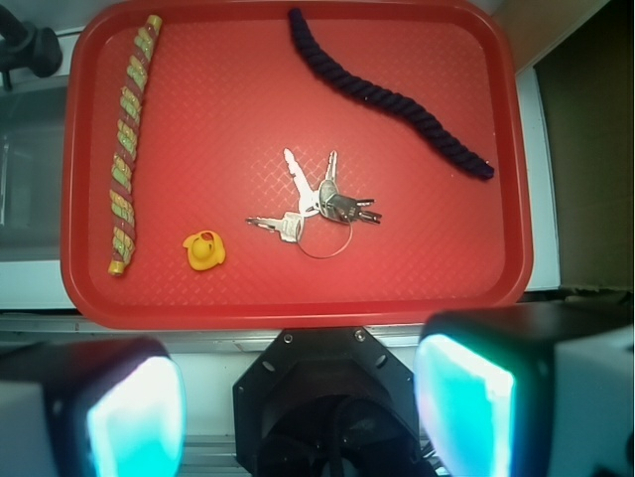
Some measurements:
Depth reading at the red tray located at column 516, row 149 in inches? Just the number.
11.2
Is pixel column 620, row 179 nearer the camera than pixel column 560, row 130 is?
Yes
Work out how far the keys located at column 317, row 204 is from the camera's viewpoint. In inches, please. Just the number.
11.4
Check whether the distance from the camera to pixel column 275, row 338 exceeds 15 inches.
No
